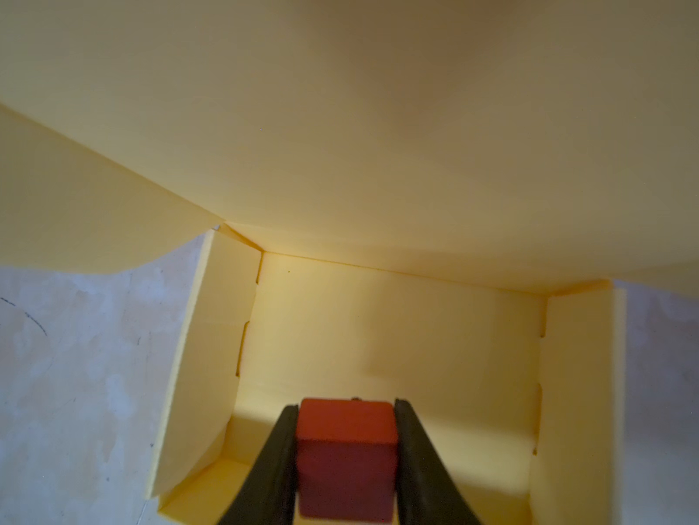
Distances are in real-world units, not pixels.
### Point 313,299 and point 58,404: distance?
162 millimetres

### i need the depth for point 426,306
148 millimetres

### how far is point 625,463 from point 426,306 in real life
97 millimetres

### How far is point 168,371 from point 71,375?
64 millimetres

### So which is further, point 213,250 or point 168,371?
Point 168,371

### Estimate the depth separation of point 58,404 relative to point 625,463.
38 millimetres

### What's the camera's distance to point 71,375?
167 millimetres

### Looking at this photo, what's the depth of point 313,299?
156 millimetres

